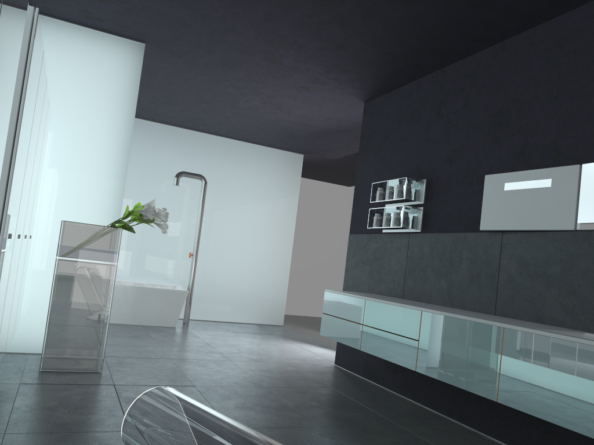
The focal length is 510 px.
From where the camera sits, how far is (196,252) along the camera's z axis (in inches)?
377

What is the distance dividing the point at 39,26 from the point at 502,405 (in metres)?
4.55

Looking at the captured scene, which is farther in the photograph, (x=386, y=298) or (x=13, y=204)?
(x=386, y=298)

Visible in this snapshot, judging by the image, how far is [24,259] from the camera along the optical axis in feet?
15.0

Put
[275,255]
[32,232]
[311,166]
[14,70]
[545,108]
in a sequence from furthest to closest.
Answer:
1. [311,166]
2. [275,255]
3. [32,232]
4. [545,108]
5. [14,70]

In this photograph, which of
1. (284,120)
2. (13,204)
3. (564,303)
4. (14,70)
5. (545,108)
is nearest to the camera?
(14,70)

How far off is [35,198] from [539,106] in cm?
469

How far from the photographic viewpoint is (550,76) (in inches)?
179

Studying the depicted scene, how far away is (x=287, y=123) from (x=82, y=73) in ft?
12.6

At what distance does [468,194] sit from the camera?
5269 mm

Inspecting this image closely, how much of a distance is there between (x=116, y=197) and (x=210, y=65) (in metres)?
2.13

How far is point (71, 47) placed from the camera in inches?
232

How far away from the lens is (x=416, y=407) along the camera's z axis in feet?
17.6

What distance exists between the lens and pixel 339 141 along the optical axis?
9872mm

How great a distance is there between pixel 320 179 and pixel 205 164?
4667 millimetres

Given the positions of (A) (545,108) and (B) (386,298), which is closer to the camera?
(A) (545,108)

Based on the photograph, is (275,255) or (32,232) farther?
(275,255)

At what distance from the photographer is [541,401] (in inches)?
131

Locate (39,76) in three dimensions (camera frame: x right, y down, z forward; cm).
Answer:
(-174, -106, 347)

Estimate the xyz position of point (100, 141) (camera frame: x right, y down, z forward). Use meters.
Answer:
(-2.29, -1.08, 6.01)

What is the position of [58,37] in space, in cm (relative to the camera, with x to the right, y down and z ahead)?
(-271, -223, 584)

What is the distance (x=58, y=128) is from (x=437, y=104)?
434cm

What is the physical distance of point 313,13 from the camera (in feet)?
16.5
